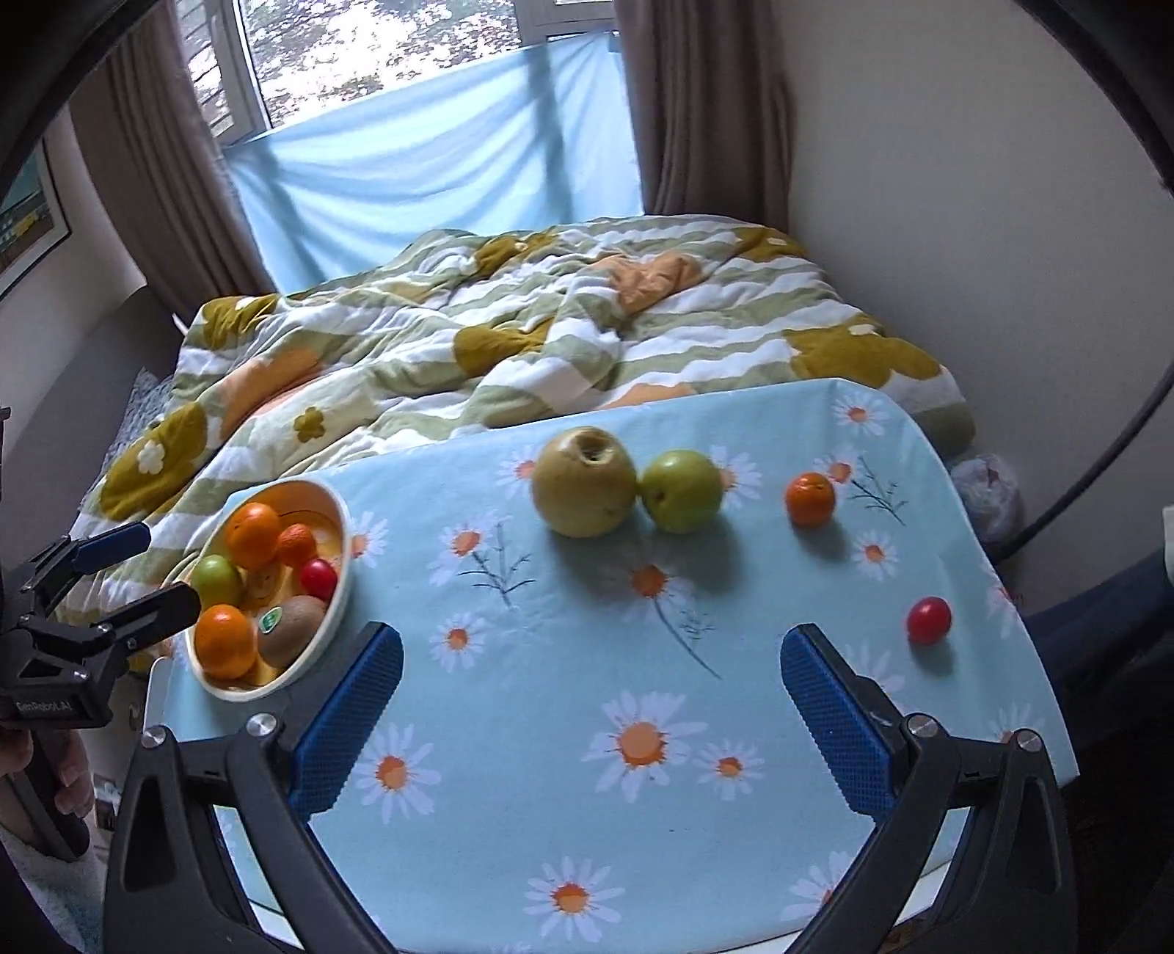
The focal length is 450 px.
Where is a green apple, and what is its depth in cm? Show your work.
Location: (682, 489)
Edges: (659, 455), (708, 523)
Size in pixels = √((708 − 659)² + (523 − 455)²) = 84 px
Real size ≈ 5.2 cm
Distance = focal length × real size / size in pixels = 450 × 5.2 / 84 = 27.9 cm
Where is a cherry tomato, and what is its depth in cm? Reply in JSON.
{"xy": [928, 621], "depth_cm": 21.2}
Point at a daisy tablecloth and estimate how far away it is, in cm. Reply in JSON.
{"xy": [587, 660], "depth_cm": 25.7}
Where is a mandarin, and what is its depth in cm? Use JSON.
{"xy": [809, 500], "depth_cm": 27.0}
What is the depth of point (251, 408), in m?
0.719
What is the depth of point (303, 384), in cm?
76.1
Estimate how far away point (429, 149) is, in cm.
101.5
